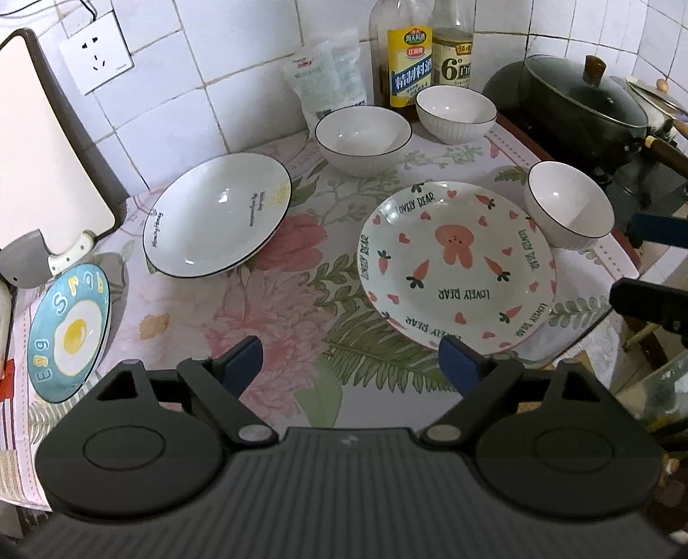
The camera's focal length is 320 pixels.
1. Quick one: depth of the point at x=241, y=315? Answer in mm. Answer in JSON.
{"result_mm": 318}
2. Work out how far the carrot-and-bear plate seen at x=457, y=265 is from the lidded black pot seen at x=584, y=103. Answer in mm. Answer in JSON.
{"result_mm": 348}
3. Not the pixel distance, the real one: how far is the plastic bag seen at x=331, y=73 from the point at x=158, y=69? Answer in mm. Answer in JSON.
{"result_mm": 247}
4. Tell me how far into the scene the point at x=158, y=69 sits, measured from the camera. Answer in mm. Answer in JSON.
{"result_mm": 318}
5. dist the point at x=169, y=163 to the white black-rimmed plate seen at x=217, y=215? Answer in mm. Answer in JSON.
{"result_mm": 155}
